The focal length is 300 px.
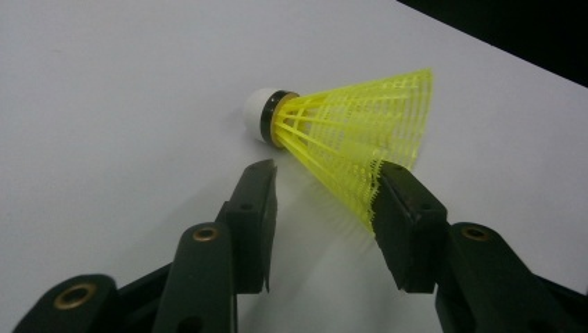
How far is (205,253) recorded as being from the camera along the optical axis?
0.064 metres

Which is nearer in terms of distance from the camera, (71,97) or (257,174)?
(257,174)

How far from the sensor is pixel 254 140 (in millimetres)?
153

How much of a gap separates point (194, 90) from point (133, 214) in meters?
0.080

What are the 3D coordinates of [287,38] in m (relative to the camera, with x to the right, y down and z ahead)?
(-0.005, -0.094, 0.219)

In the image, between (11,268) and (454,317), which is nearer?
(454,317)

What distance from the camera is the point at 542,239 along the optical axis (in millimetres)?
140

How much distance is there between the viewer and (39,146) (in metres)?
0.132

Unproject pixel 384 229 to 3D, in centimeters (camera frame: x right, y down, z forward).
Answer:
(2.5, 1.8, 8.4)

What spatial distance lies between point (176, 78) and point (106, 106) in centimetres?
4.0

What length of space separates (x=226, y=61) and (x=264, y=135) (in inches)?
3.17

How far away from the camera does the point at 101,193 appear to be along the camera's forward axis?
0.405 feet

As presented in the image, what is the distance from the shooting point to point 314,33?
0.748 feet

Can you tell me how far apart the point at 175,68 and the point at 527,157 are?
0.704 feet

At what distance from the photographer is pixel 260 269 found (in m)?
0.074

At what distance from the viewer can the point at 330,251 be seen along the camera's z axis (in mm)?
122

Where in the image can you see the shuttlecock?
(347,136)

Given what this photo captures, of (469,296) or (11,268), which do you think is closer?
(469,296)
